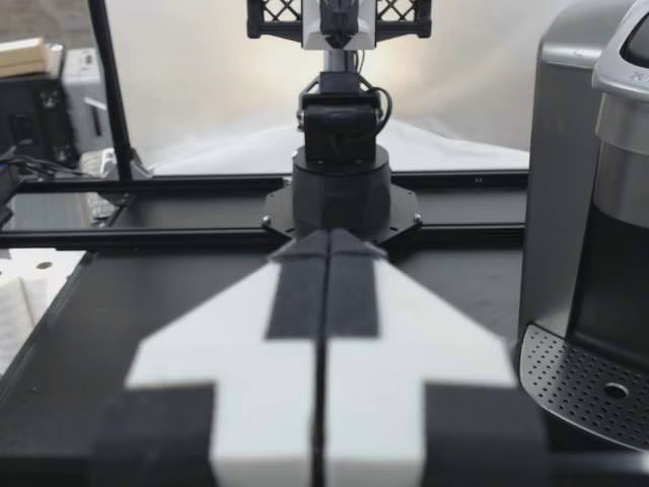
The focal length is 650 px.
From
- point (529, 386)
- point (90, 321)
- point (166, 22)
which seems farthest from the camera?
point (166, 22)

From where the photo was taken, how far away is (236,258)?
31.07 inches

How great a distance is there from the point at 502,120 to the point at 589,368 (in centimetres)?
61.4

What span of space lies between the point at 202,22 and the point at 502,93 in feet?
1.610

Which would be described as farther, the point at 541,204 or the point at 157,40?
the point at 157,40

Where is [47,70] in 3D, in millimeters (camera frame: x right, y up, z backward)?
(-825, 549, -1938)

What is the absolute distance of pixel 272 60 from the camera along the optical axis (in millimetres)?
1060

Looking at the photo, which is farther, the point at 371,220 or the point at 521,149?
the point at 521,149

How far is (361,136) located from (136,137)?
454mm

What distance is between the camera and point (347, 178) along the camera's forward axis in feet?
2.372

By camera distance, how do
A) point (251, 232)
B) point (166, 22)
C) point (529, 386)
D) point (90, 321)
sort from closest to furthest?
point (529, 386)
point (90, 321)
point (251, 232)
point (166, 22)

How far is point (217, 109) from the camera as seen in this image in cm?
106.4

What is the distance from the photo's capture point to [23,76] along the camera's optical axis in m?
1.922

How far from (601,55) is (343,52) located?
340 mm

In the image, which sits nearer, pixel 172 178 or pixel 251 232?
pixel 251 232

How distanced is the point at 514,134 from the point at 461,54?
0.520 feet

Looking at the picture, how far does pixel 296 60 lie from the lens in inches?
41.62

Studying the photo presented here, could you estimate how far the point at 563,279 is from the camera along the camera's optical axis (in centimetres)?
56.1

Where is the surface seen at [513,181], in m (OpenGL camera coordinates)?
(0.278, 0.104, -0.934)

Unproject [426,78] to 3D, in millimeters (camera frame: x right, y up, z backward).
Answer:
(176, 293, -1086)

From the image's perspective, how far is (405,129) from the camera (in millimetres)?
1129

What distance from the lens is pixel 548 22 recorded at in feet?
3.179

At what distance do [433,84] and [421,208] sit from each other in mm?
320
